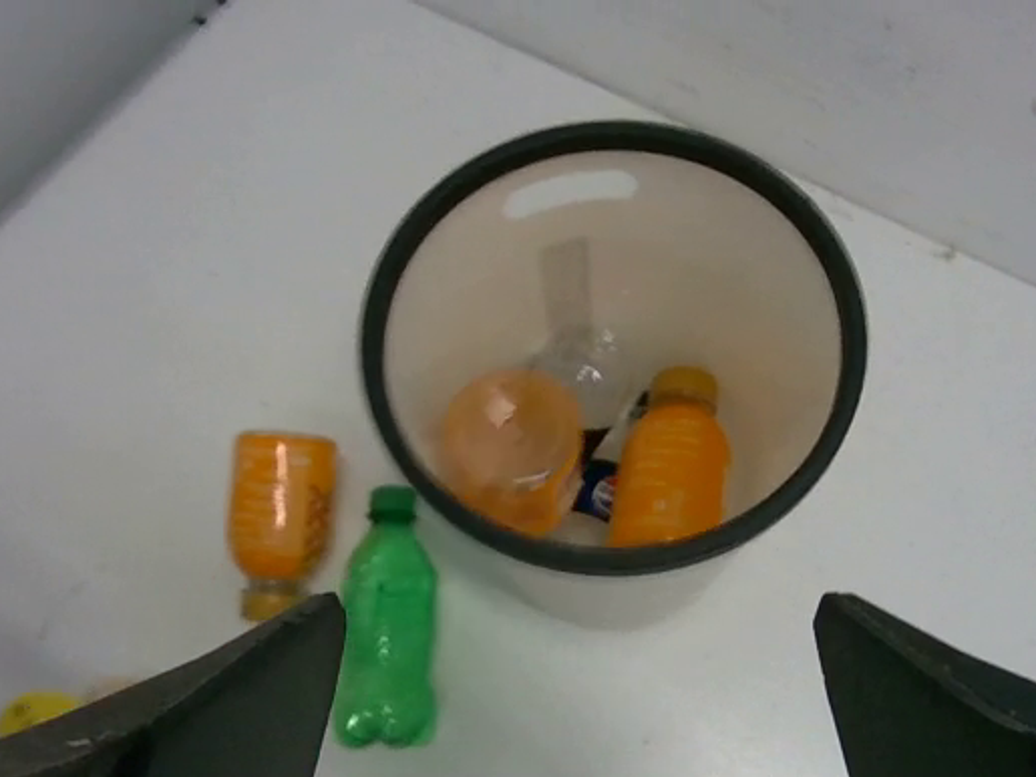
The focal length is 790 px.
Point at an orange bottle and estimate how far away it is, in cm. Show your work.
Pixel: (278, 514)
Endpoints: (228, 524), (330, 532)
Apparent size = √((330 − 228)² + (532 − 524)²) = 102 px
Actual size ≈ 6.0 cm
Distance = focal length × actual size / apparent size = 790 × 6.0 / 102 = 46.5 cm
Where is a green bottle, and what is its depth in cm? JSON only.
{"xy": [385, 614], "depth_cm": 47.2}
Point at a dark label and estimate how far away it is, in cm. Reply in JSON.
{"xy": [602, 488], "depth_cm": 46.7}
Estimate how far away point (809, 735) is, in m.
0.480
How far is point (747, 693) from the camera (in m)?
0.490
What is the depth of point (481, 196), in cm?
33.6
